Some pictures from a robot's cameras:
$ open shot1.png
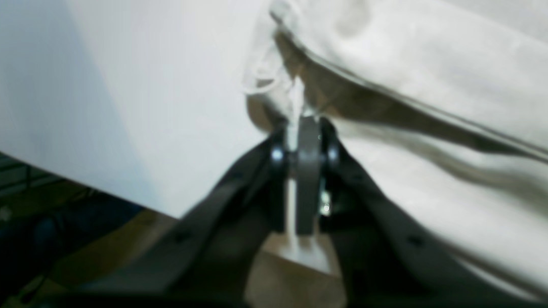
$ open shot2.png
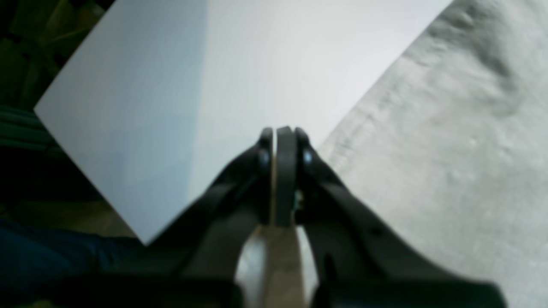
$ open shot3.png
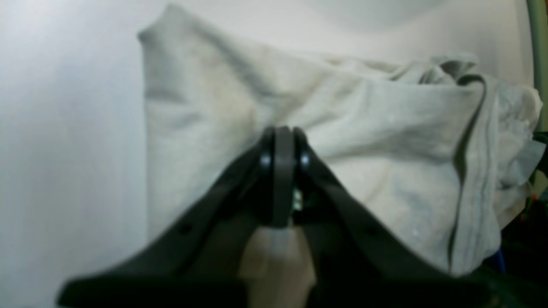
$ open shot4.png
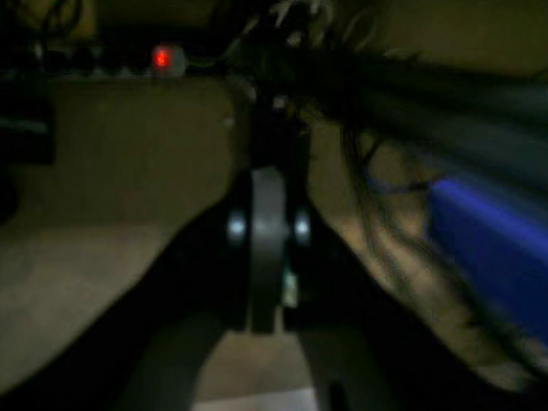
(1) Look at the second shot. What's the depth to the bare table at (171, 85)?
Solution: about 154 mm
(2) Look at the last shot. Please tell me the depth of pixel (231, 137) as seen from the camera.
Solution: about 754 mm
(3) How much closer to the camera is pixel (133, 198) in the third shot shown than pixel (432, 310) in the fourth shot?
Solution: 1011 mm
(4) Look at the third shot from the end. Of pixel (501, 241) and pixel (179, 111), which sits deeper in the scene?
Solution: pixel (179, 111)
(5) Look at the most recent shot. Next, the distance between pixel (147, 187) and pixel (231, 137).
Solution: about 197 mm
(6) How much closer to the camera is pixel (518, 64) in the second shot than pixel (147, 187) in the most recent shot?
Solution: 652 mm
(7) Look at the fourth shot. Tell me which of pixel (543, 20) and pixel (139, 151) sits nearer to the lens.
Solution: pixel (139, 151)
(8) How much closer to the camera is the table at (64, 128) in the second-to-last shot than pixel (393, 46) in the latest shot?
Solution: 727 mm
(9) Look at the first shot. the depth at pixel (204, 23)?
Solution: about 129 mm
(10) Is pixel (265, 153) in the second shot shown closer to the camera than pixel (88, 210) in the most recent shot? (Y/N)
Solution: Y
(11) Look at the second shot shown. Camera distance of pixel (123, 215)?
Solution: about 149 mm
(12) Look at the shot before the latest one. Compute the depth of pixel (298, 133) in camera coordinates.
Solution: about 110 mm
